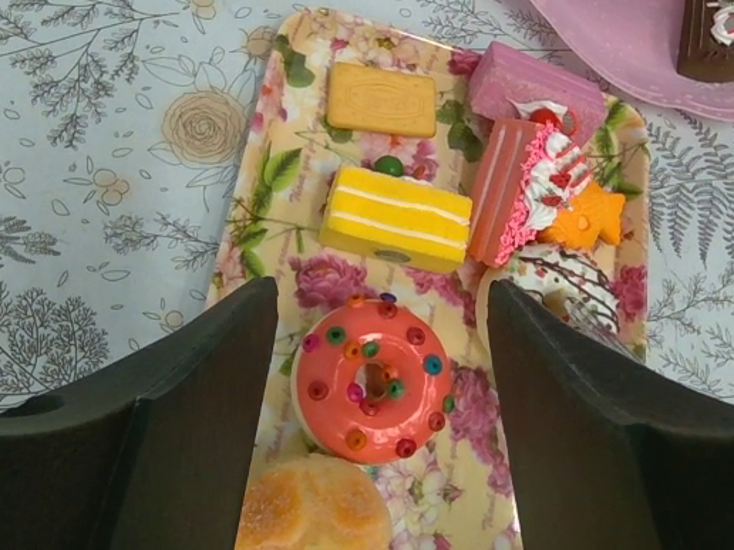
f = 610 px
1. Which side of the frame must the chocolate cake at pixel (727, 39) be shifted toward so it is in line with the gripper? Format: JSON
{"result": "left"}
2. Horizontal position check: is the red doughnut right or left of the chocolate cake at pixel (727, 39) in the image? Format: JSON
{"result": "left"}
3. For a robot that picked up the chocolate cake at pixel (727, 39), which way would it carry it to reach the floral tray at pixel (445, 489), left or right in the frame? Format: JSON
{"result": "left"}
4. Reply with right or left: which side of the chocolate cake at pixel (727, 39) is the yellow cake at pixel (396, 222) on in the image? Format: JSON
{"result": "left"}
5. On screen, must the floral tray at pixel (445, 489) move down or up to reach the chocolate cake at pixel (727, 39)? Format: JSON
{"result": "up"}
